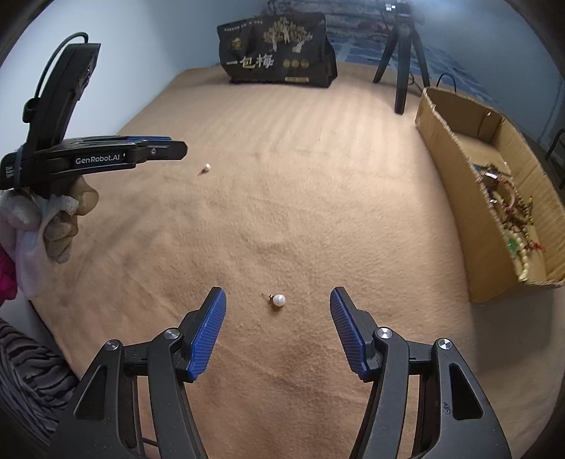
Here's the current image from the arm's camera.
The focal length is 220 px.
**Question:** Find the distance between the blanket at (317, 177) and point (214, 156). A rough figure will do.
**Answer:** about 13 centimetres

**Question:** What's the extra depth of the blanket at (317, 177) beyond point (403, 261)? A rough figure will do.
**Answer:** about 5 centimetres

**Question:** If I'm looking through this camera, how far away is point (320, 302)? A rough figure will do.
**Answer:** about 15 centimetres

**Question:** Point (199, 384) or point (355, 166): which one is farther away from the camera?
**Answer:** point (355, 166)

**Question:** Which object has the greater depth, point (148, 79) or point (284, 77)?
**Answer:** point (148, 79)

